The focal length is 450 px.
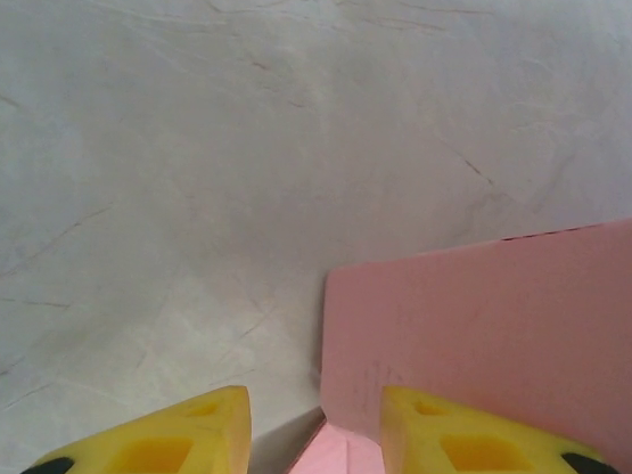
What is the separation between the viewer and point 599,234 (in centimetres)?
6.9

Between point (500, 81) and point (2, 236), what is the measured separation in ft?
0.577

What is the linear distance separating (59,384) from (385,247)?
0.101 metres

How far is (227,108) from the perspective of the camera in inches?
4.81

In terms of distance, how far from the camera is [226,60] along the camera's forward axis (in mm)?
122

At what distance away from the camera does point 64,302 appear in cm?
10.3

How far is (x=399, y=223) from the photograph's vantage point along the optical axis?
6.06 inches

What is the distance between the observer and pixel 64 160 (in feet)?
0.337

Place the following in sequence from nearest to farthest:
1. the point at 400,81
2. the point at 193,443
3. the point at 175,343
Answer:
the point at 193,443 < the point at 175,343 < the point at 400,81

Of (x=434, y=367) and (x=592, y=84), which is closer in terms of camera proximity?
(x=434, y=367)

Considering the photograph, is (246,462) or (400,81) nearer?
(246,462)

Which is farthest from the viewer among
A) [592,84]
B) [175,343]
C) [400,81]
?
[592,84]

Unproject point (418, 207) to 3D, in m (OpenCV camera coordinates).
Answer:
(0.036, -0.010, 0.158)

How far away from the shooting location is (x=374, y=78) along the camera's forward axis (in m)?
0.147

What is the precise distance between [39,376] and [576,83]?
0.771ft

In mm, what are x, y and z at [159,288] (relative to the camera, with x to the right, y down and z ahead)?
(-40, 13, 114)

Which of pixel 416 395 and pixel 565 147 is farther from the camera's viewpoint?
pixel 565 147

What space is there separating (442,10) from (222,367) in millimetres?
143

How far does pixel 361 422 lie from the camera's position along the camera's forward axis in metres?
0.116

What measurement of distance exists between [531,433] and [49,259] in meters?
0.103

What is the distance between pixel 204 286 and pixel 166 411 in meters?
0.046

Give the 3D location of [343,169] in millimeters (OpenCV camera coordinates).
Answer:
(9, -21, 142)

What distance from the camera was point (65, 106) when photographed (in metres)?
0.102
